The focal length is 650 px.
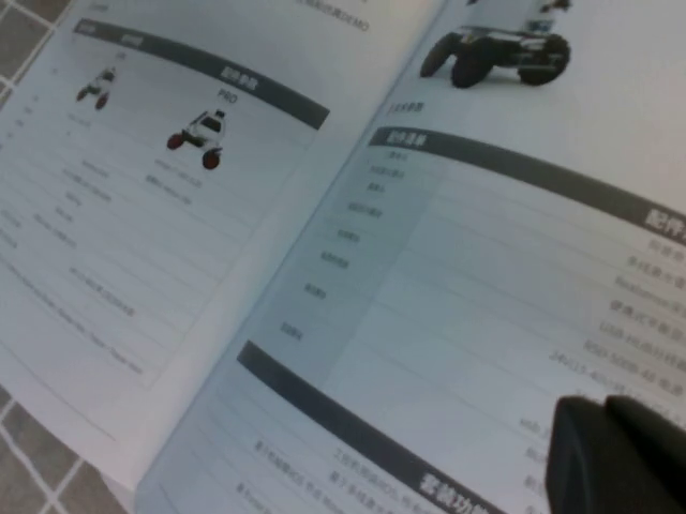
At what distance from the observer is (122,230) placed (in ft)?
0.814

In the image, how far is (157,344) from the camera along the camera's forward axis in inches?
8.91

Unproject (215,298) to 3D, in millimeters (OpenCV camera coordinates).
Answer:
(-43, 9, 222)

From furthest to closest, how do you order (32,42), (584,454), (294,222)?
(32,42) → (294,222) → (584,454)

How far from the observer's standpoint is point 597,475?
88mm

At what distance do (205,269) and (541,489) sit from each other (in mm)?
132

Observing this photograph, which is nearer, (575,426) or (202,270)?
(575,426)

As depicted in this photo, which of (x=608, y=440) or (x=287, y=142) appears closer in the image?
(x=608, y=440)

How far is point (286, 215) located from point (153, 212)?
0.186 ft

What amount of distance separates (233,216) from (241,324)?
4.0 cm

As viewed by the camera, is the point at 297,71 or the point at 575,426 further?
the point at 297,71

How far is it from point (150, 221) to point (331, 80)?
0.277ft

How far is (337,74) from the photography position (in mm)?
232

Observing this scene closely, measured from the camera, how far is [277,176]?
228 millimetres

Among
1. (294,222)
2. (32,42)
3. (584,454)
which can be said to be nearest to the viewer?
(584,454)

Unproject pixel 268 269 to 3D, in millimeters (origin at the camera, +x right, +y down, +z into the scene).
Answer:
(-24, -1, 218)

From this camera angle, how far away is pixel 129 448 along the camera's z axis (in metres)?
0.220

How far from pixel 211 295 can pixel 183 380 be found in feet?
0.099

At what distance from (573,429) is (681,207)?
89mm

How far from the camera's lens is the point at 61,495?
9.36 inches

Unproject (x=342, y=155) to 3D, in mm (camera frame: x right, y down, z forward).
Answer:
(1, -39, 221)

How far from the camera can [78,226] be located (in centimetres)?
25.9

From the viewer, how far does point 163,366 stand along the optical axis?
22.2 cm
